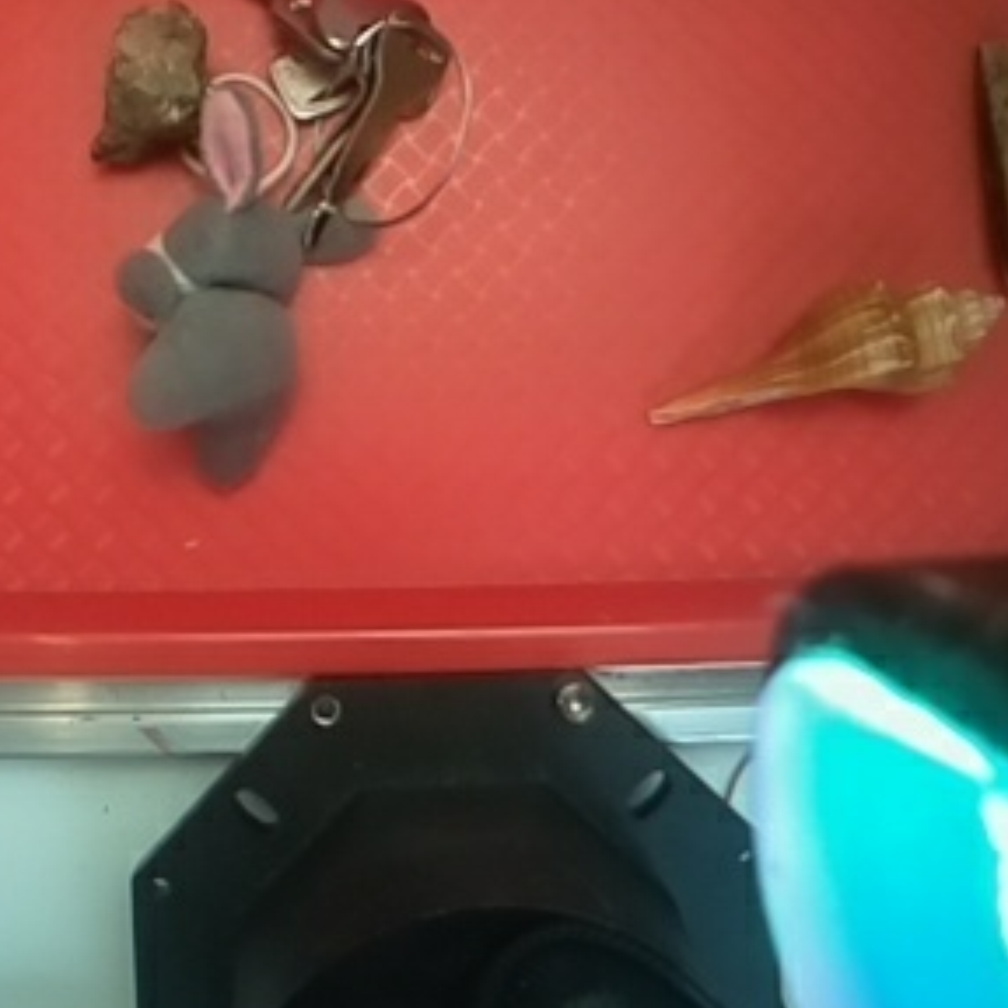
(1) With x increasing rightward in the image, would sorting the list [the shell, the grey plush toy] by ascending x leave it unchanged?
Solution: No.
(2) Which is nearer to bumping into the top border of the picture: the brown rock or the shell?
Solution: The brown rock.
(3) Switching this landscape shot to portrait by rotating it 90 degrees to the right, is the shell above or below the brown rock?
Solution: Below.
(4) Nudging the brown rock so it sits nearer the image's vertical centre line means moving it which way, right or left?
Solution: Right.
